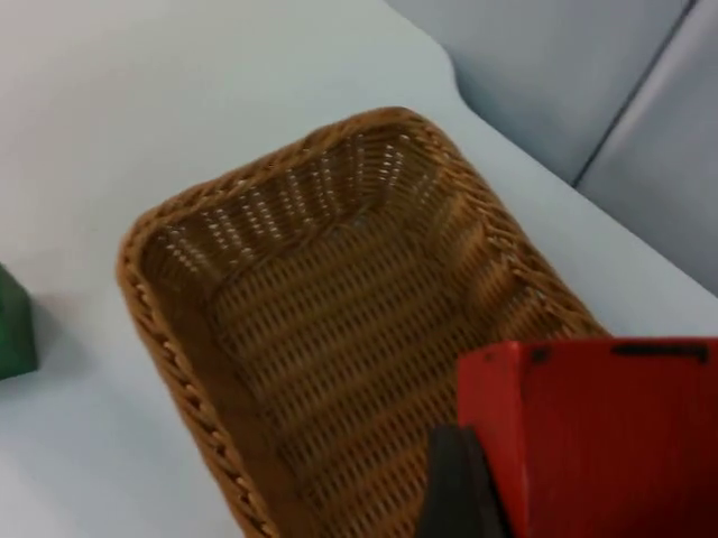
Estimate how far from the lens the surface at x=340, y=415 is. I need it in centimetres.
About 37.4cm from the camera.
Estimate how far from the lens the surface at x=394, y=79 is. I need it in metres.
It's 0.487m away.
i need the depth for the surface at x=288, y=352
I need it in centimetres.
38.8cm.
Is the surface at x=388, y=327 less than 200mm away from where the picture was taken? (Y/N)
N.
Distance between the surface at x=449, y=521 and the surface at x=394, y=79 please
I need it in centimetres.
Looks like 44.1cm.
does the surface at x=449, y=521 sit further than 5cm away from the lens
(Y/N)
Y.
